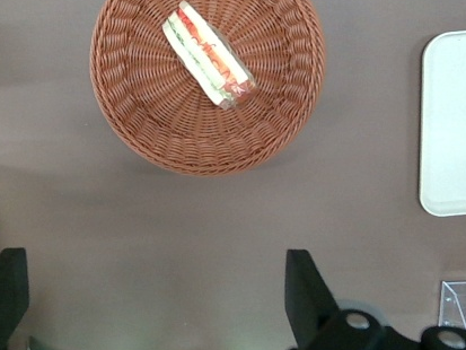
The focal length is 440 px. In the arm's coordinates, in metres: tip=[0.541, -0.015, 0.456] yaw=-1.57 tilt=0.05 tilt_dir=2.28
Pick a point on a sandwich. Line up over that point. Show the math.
Sandwich: at (210, 54)
Where the gripper would land: (193, 90)
Offset right in the image ≈ 0.022 m
Offset up in the image ≈ 0.053 m
Image right, in the arm's axes = (cos(yaw), sin(yaw)) = (cos(-1.57), sin(-1.57)) = (0.001, -1.000)
Image up, in the arm's axes = (-sin(yaw), cos(yaw)) = (1.000, 0.001)
Move = offset right * image right + offset up * image up = 0.022 * (0.001, -1.000) + 0.053 * (1.000, 0.001) = (0.053, -0.022) m
New position = tip + move = (0.541, -0.015) + (0.053, -0.022) = (0.594, -0.037) m
Distance to move = sqrt(0.053^2 + (-0.022)^2) = 0.057 m
Lined up already (within 0.02 m)? 0.057 >= 0.02, so no
